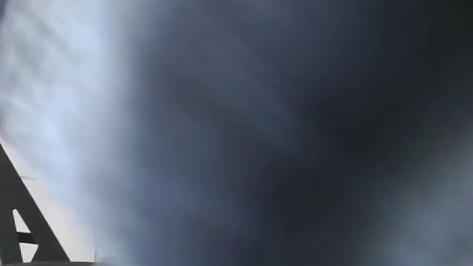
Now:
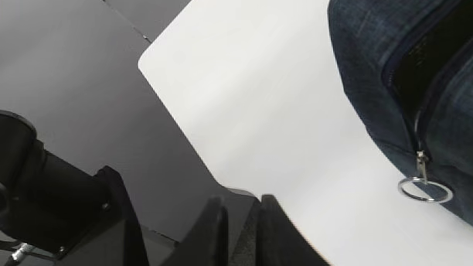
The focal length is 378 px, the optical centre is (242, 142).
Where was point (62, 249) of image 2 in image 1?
out of view
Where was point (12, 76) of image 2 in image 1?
out of view
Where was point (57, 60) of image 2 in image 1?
out of view
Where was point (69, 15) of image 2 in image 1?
out of view
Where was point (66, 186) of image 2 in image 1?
out of view
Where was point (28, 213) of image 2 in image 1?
out of view
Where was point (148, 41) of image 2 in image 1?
out of view
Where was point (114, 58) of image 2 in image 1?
out of view
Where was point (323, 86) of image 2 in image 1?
out of view
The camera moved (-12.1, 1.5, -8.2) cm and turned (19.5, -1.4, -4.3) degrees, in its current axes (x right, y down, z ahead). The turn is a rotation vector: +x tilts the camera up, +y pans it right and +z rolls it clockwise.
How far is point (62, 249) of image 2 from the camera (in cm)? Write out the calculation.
Match in image 1: out of view, so can't triangulate
Depth by eye ≈ 46.4 cm
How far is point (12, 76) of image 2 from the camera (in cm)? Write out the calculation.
Match in image 1: out of view, so can't triangulate
Depth by eye ≈ 81.7 cm
